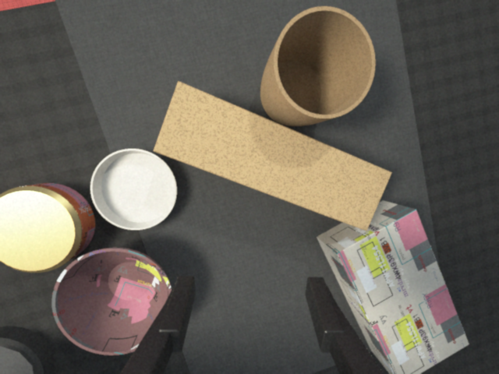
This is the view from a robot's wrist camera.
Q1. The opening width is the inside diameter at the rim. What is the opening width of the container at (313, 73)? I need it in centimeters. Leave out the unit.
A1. 7.6

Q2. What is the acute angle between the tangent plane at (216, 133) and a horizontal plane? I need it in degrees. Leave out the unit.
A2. 0

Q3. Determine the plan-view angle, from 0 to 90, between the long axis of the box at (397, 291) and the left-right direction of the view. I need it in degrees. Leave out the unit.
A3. 63

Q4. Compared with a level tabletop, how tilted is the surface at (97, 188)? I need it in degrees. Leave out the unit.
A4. 79

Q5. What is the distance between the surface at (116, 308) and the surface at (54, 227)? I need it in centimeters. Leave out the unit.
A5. 11.2

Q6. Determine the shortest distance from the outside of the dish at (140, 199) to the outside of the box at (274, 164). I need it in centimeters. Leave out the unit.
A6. 0.7

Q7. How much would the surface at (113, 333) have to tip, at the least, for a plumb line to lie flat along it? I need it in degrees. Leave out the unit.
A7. 33

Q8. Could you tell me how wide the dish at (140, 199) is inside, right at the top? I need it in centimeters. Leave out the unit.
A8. 8.1

